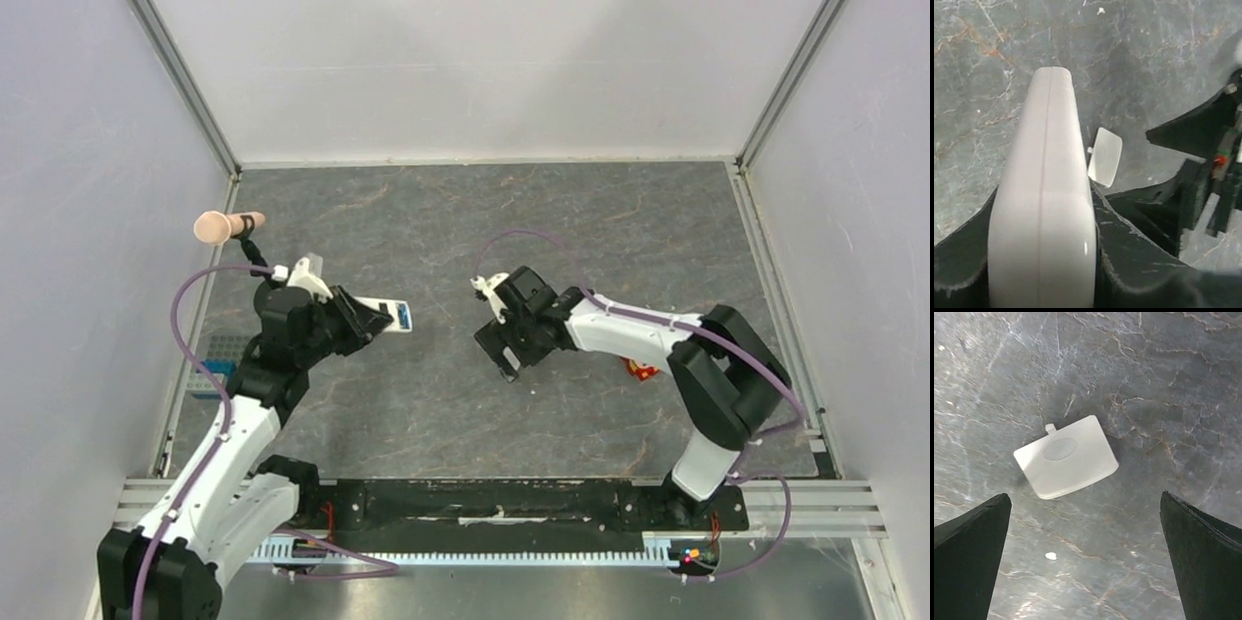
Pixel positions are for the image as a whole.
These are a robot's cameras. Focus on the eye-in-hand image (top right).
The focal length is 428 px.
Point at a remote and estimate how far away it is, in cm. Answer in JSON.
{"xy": [1047, 129], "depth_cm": 10.7}
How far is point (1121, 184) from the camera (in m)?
0.417
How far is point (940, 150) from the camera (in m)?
0.284
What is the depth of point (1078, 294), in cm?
7.2
